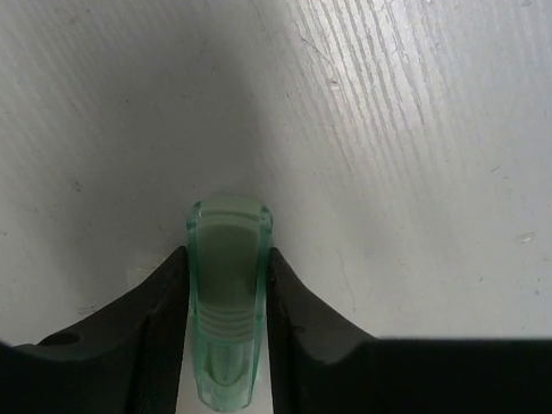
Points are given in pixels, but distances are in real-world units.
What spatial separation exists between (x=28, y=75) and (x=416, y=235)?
127mm

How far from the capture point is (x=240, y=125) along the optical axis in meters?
0.130

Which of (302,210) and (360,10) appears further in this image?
(302,210)

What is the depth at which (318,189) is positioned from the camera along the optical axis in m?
0.139

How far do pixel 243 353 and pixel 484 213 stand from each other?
9.1cm

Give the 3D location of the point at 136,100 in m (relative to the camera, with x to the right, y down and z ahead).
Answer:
(-0.040, -0.031, 0.125)

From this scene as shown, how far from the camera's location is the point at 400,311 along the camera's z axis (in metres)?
0.160

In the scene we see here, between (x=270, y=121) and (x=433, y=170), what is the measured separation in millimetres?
52

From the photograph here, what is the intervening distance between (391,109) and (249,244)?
5.7cm

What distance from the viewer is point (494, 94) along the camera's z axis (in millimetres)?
131

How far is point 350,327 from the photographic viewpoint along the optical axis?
0.278 ft

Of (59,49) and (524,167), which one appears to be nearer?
(59,49)

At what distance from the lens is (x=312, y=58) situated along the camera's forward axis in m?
0.124

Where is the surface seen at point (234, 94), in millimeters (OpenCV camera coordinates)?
(-12, -32, 126)

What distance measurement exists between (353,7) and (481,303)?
0.109 meters

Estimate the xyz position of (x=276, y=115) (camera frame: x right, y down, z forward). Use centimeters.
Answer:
(0.0, -2.7, 12.9)

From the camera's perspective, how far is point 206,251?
134 mm

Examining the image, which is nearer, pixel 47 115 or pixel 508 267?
pixel 47 115

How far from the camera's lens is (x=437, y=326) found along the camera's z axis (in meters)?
0.163

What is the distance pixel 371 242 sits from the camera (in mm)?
148

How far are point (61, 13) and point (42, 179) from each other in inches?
1.95
